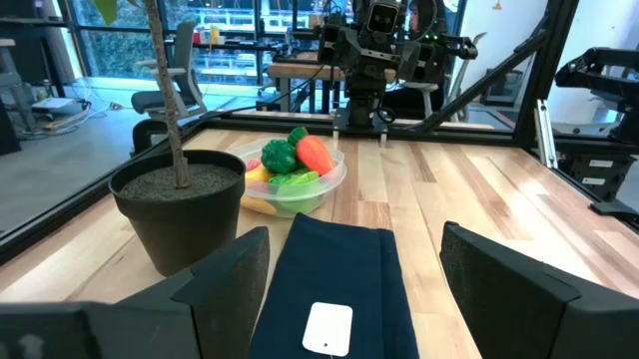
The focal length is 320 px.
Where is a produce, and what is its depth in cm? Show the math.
Position in the image: (278, 160)
Edges: (262, 157), (295, 157)
Apparent size = 295 - 262 = 33 px
Real size ≈ 4.7 cm
Depth = focal length * real size / apparent size = 320 * 4.7 / 33 = 45.6 cm
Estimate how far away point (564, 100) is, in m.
4.063
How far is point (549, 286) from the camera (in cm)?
6.3
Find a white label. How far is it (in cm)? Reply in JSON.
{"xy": [595, 164], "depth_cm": 71.7}
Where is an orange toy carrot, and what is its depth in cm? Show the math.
Position in the image: (312, 151)
Edges: (300, 140), (330, 170)
Apparent size = sqrt((330 - 300)^2 + (170 - 140)^2) = 42 px
Real size ≈ 6.0 cm
Depth = focal length * real size / apparent size = 320 * 6.0 / 42 = 45.7 cm
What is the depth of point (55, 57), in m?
3.931
